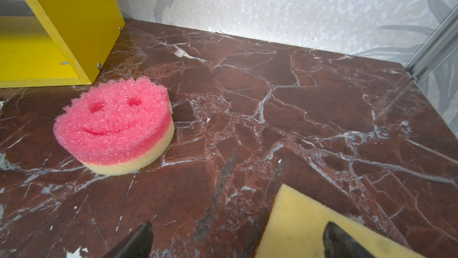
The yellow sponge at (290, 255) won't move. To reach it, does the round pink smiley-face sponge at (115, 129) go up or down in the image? down
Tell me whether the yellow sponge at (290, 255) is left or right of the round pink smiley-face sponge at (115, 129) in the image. right
